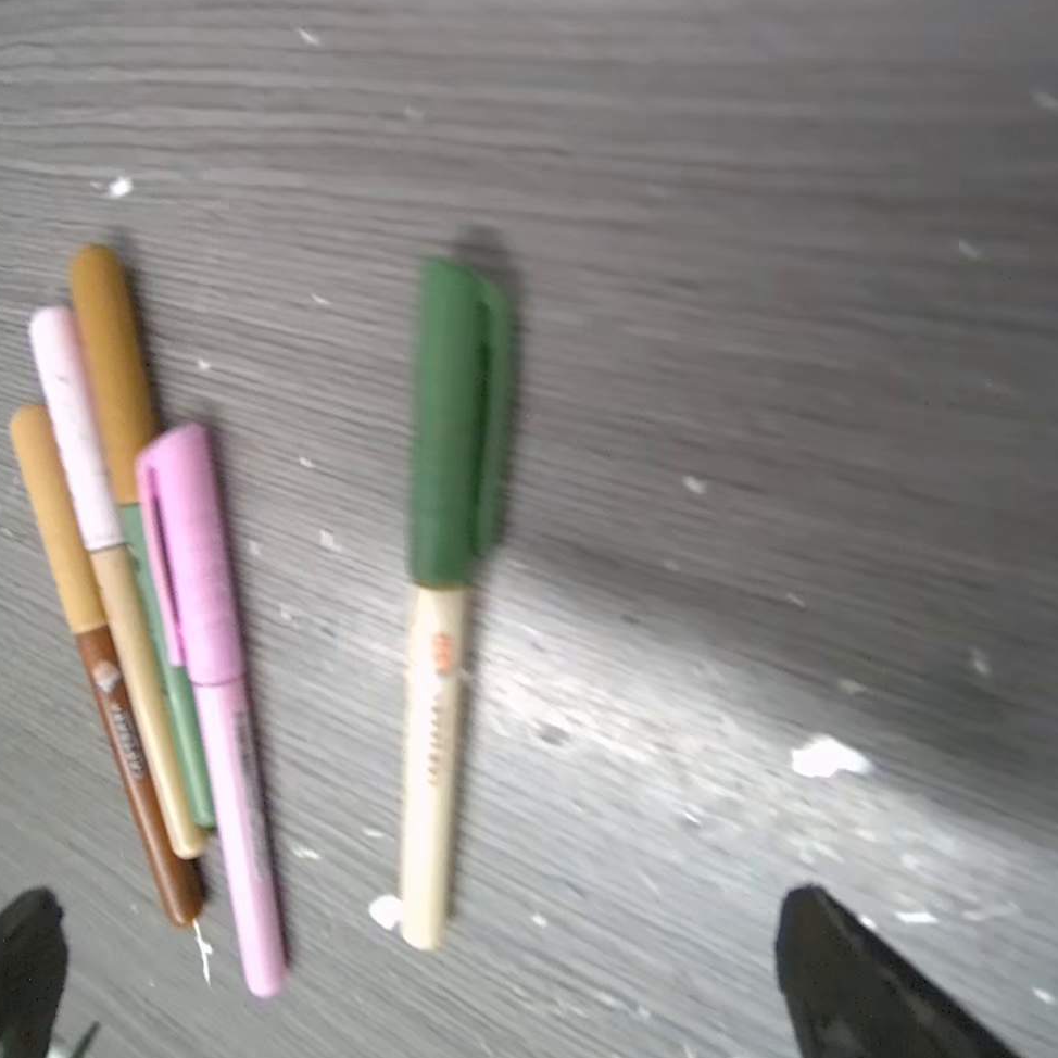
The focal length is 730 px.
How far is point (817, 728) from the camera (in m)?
0.127
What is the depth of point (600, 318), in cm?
13.4
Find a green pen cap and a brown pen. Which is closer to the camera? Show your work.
Green pen cap: at (468, 330), depth ≈ 13.5 cm
Brown pen: at (179, 892), depth ≈ 19.9 cm
Depths: 13.5 < 19.9
Answer: green pen cap
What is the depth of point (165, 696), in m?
0.189
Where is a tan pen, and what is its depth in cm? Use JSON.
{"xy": [55, 344], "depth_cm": 18.3}
